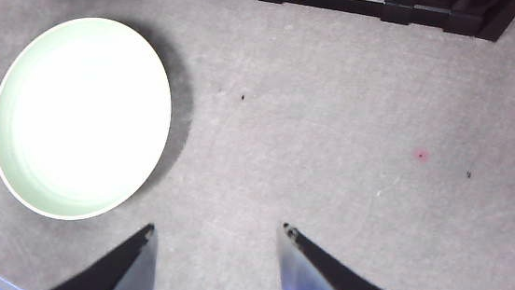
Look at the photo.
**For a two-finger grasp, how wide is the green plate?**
about 0.200 m

